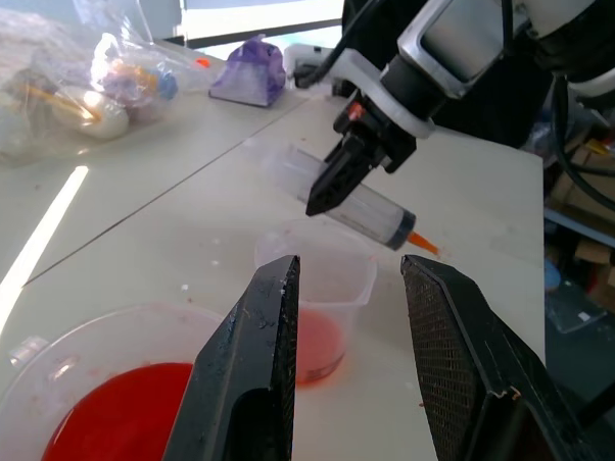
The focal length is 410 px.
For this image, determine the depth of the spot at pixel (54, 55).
47.5 centimetres.
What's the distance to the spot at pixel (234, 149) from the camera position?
51.8 centimetres.
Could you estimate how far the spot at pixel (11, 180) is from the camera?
40.7 centimetres.
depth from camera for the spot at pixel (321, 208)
29.2 centimetres.
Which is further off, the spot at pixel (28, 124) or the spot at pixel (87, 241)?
The spot at pixel (28, 124).
